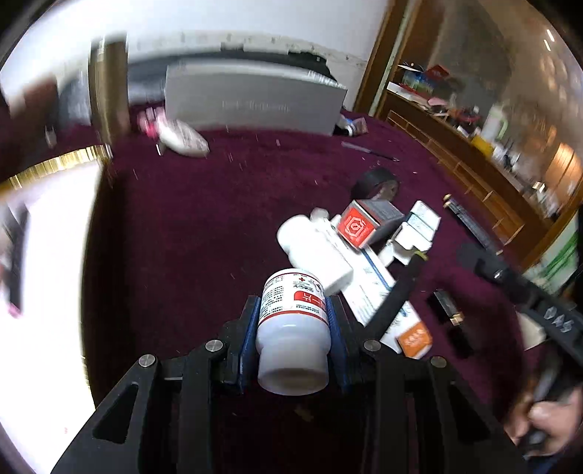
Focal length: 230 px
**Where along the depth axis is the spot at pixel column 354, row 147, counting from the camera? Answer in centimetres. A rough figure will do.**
roughly 38 centimetres

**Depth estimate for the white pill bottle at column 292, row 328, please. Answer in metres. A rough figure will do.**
roughly 0.09 metres

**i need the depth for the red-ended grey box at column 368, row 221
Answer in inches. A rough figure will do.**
roughly 6 inches

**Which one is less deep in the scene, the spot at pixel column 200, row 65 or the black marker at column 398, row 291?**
the black marker at column 398, row 291

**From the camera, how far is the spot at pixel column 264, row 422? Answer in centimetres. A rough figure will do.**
roughly 10 centimetres

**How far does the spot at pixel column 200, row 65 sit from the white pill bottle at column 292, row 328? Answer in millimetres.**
roughly 511 millimetres

